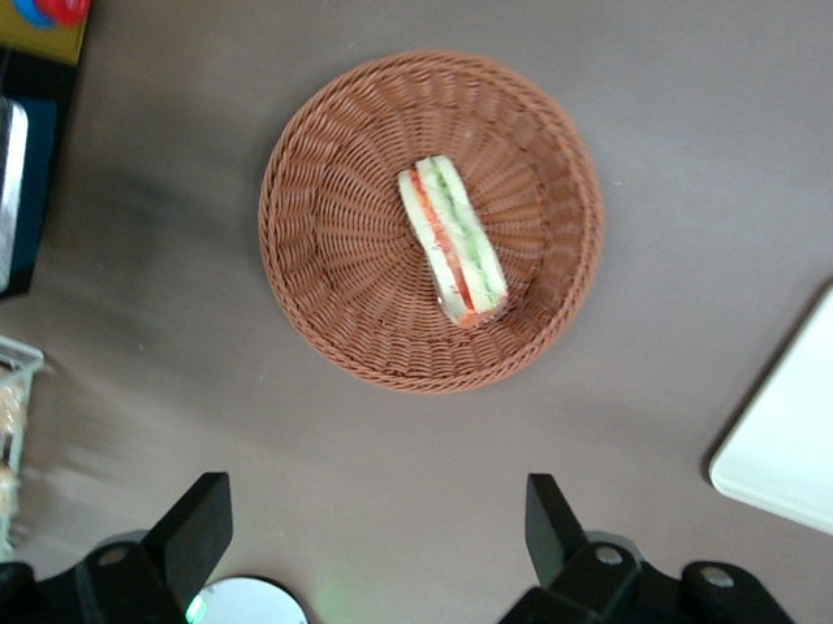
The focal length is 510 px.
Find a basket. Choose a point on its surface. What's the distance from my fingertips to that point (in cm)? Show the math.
Where the fingertips would meet: at (382, 480), depth ≈ 16.3 cm
Basket: at (313, 280), depth ≈ 48.3 cm
Forward = object depth - fingertip depth = 48.3 - 16.3 = 32.0 cm
Right of the fingertips ≈ -9.0 cm
Down from the fingertips ≈ -8.9 cm
Total distance = √(forward² + right² + down²) = √(32.0² + (-9.0)² + (-8.9)²) = 34.4 cm
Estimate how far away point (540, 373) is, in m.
0.527
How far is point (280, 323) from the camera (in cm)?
52.7
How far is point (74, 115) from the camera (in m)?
0.470
